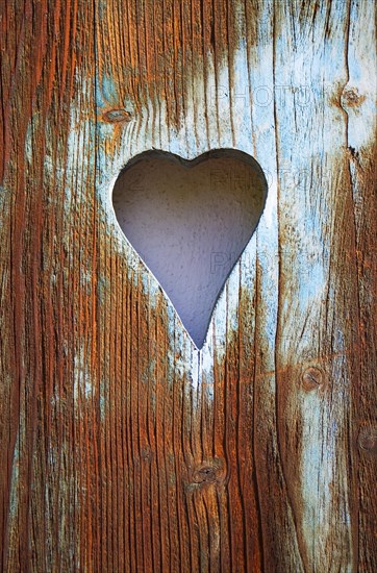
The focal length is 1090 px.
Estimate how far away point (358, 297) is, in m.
0.63
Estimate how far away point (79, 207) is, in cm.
63.2
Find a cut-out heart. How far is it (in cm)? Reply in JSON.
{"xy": [190, 222], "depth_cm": 67.3}
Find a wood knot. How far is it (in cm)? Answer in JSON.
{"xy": [207, 474], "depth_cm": 62.0}
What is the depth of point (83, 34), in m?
0.64
